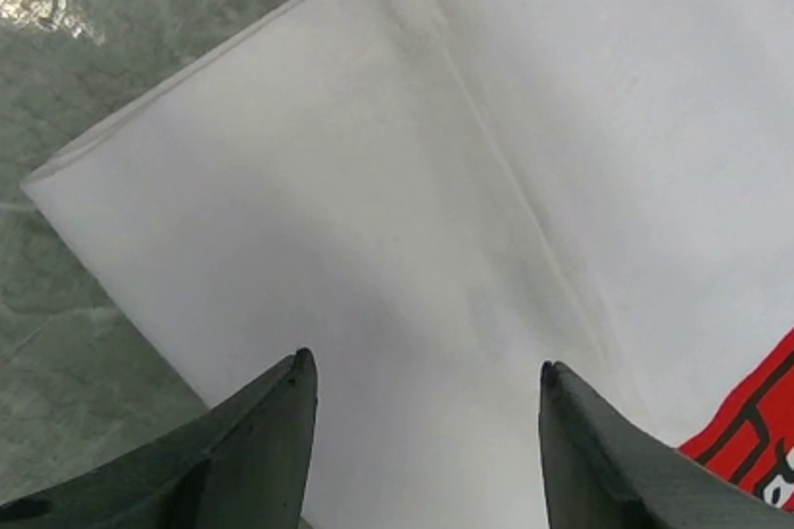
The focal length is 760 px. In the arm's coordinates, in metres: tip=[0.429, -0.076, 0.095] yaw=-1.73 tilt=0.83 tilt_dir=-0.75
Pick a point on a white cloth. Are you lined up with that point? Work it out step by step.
White cloth: pixel (694, 66)
Spot straight below the gripper: (292, 292)
Offset right in the picture ≈ 0.148 m
Offset up in the picture ≈ 0.067 m
Picture right, in the arm's axes = (cos(yaw), sin(yaw)) = (cos(-1.73), sin(-1.73)) = (-0.159, -0.987)
Picture up, in the arm's axes = (-sin(yaw), cos(yaw)) = (0.987, -0.159)
Move = offset right × picture right + offset up × picture up = 0.148 × (-0.159, -0.987) + 0.067 × (0.987, -0.159) = (0.043, -0.157) m
Goal = tip + move = (0.429, -0.076) + (0.043, -0.157) = (0.472, -0.233) m
Length of the move = √(0.043² + (-0.157)²) = 0.163 m
Lined up (within 0.02 m)? 0.163 ≥ 0.02, so no
